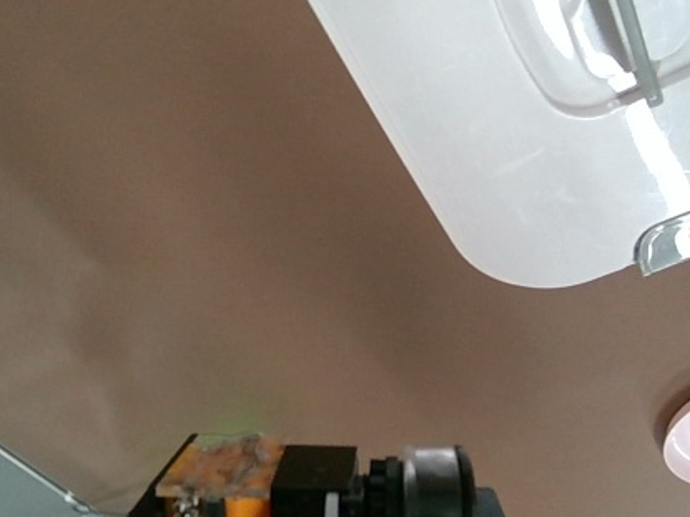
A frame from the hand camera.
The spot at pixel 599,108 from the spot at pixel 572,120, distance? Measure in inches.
approximately 0.5 in
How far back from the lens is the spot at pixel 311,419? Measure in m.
approximately 0.691 m
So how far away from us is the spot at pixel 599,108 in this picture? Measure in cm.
approximately 30.3 cm
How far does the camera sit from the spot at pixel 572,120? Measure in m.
approximately 0.306 m
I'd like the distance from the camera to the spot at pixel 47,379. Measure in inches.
approximately 26.6 in
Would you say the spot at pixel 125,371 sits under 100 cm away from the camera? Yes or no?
yes
